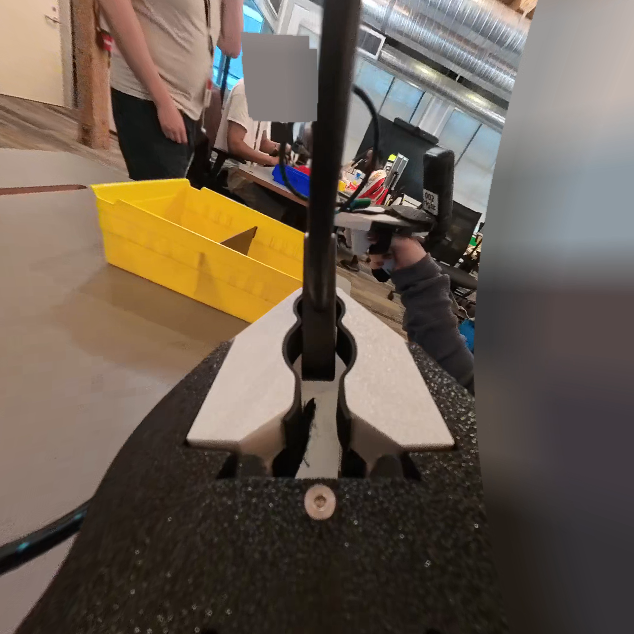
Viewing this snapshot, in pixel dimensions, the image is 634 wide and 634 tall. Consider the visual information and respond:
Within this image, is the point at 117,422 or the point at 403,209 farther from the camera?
the point at 403,209

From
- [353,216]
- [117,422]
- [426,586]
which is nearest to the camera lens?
[426,586]

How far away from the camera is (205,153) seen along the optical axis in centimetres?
189.5

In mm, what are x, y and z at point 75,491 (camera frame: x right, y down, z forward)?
(-161, 117, 178)

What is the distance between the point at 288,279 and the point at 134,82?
46.33 inches

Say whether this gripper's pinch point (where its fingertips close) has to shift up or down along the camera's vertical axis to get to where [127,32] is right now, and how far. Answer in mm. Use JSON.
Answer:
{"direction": "up", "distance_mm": 866}

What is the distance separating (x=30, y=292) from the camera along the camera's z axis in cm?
28.8

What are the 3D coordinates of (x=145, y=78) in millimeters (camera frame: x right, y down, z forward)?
(-580, -806, 900)

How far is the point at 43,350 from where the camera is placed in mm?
244

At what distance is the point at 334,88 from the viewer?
0.210 feet

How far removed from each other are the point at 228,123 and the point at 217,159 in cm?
23.2

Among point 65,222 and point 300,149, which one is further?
point 300,149

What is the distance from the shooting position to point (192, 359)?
303mm

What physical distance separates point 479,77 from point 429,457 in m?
5.96

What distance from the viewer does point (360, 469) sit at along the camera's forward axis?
276 millimetres

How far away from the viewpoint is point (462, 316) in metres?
3.29

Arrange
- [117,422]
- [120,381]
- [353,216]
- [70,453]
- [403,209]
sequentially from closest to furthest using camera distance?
1. [70,453]
2. [117,422]
3. [120,381]
4. [353,216]
5. [403,209]

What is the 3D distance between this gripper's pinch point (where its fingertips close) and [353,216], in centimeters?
24.5

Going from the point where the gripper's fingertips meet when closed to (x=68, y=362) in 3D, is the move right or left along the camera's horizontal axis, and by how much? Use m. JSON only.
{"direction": "left", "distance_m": 0.229}

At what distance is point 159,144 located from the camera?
1.07 meters

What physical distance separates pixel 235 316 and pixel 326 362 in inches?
12.36

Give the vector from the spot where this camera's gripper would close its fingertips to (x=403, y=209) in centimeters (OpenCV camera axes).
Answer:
(13.1, -14.7, 25.1)

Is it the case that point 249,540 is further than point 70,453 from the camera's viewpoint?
No

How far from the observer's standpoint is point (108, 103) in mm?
3035

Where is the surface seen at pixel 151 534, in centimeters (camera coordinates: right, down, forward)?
(-2.8, 3.7, 4.5)

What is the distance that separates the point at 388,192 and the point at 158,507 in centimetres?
343.4

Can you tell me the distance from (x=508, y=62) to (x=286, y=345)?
18.995 feet
